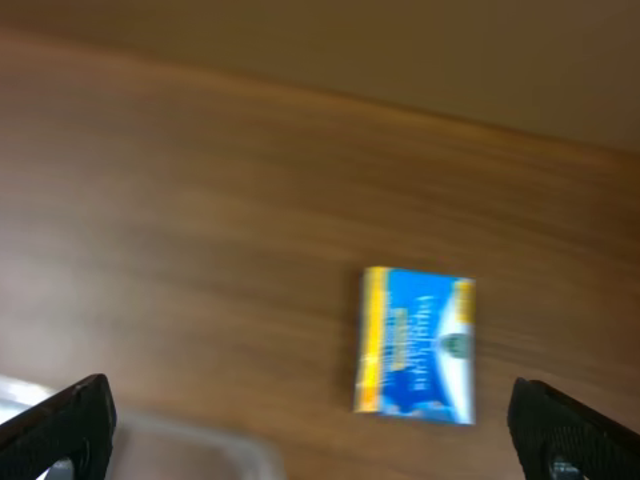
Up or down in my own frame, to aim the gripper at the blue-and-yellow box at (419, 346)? down
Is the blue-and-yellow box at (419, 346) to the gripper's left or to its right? right
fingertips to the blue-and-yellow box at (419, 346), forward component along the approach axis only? 19.7 cm
